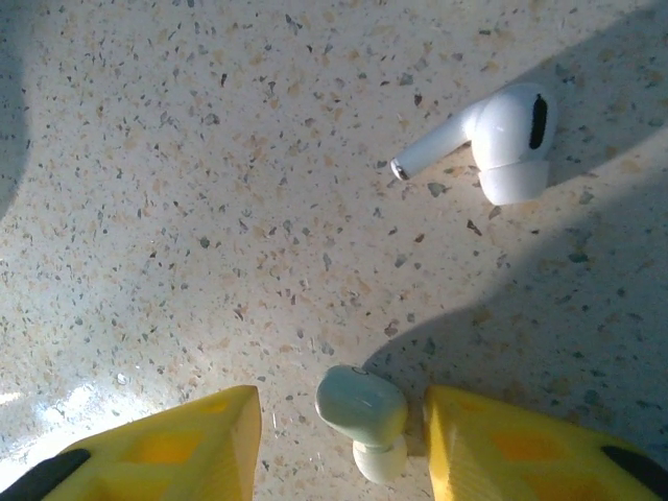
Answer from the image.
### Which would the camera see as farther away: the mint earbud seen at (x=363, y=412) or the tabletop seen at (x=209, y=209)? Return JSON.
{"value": "tabletop"}

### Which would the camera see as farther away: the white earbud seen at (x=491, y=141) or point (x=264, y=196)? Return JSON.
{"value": "point (x=264, y=196)"}

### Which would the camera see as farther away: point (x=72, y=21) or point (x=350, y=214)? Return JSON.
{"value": "point (x=72, y=21)"}

